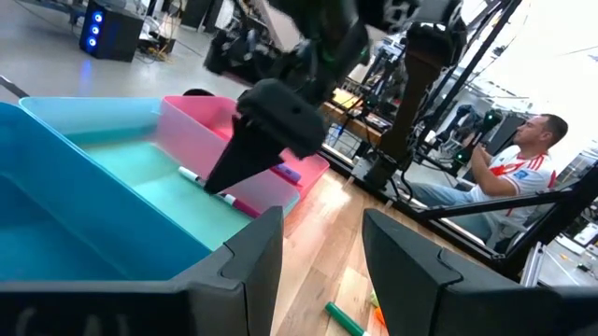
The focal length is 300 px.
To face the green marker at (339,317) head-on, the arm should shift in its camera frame down.
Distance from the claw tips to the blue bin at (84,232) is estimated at 25.0cm.
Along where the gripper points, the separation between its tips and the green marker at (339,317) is 15.4cm.
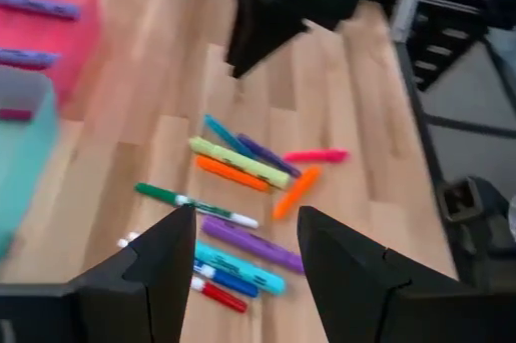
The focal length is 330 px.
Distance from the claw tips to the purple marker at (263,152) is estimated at 29.0cm.
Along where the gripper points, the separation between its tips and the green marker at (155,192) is 21.9cm.
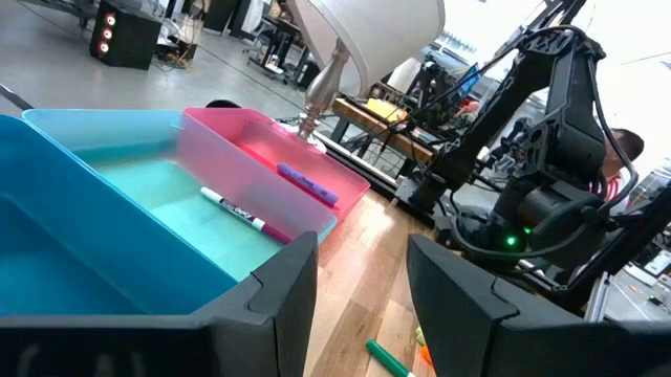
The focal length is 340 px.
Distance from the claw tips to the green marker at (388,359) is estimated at 25.7cm.
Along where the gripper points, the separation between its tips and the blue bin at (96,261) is 12.8cm.
